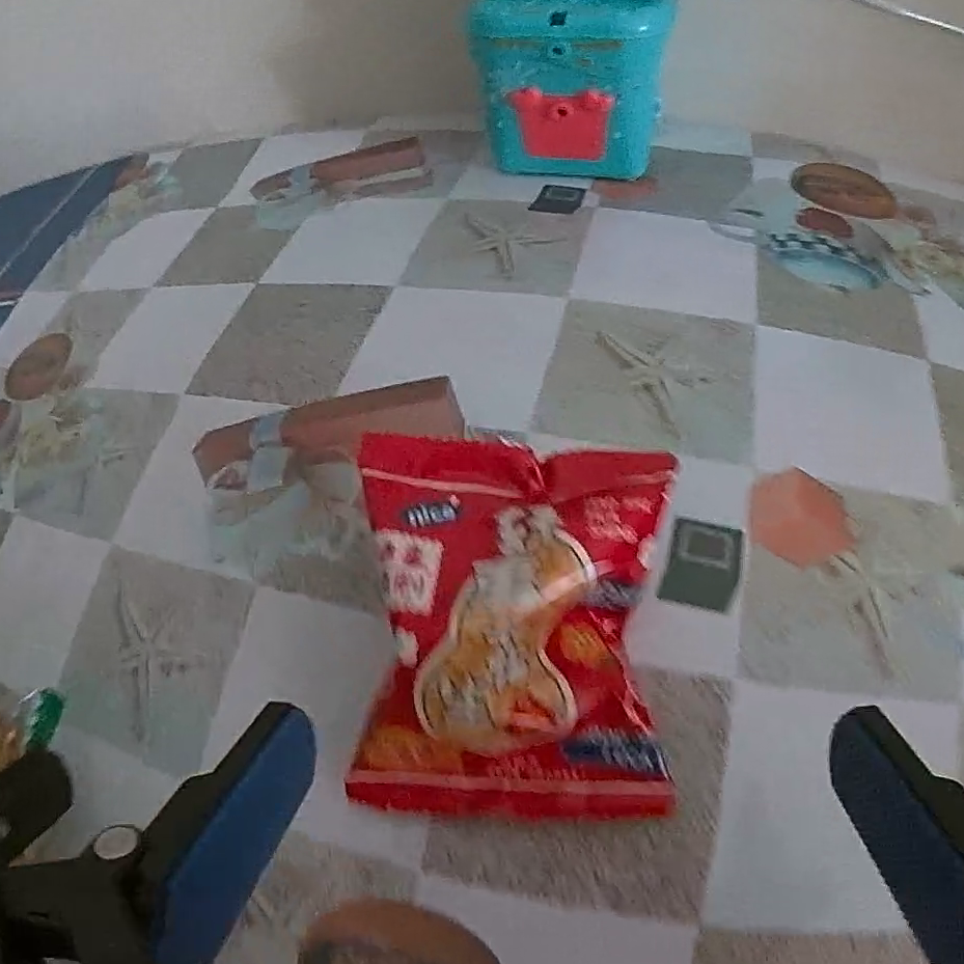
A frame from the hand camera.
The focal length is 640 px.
| the small black square @ (698, 565) distance from the red snack bag @ (522, 622) | 6 cm |
| more distant: the small black square or the red snack bag | the small black square |
| the small black square measured width | 2 cm |
| the teal toy box camera range | 20 cm |
